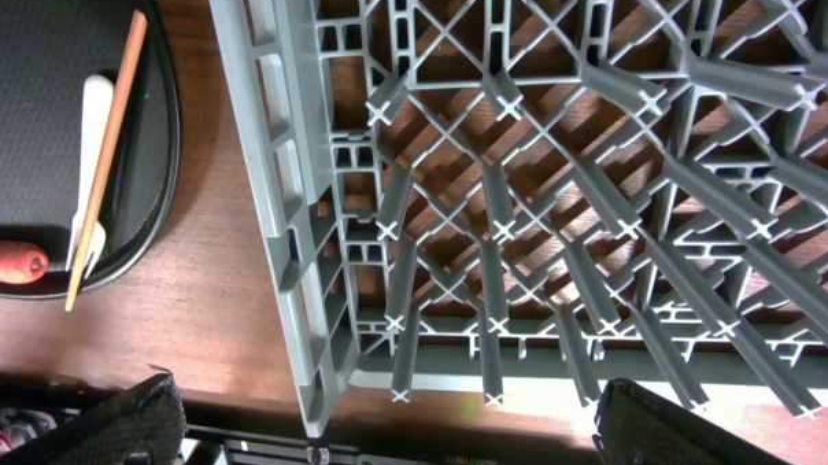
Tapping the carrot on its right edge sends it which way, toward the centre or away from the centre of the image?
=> Away from the centre.
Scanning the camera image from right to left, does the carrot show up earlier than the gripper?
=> No.
